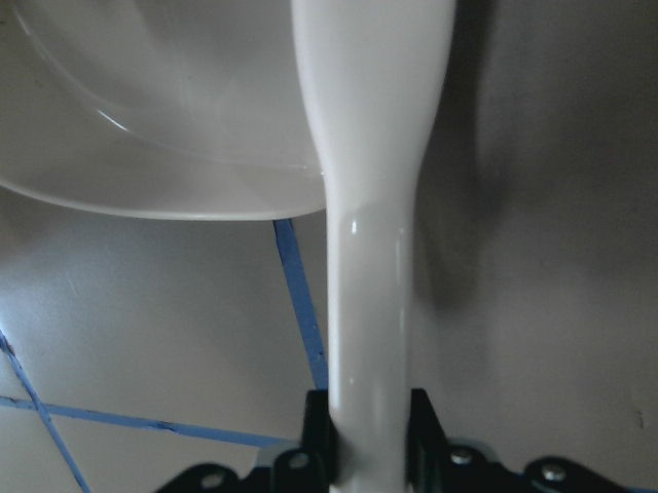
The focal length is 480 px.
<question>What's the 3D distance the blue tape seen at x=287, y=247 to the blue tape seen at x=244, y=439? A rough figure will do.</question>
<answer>About 0.14 m.</answer>
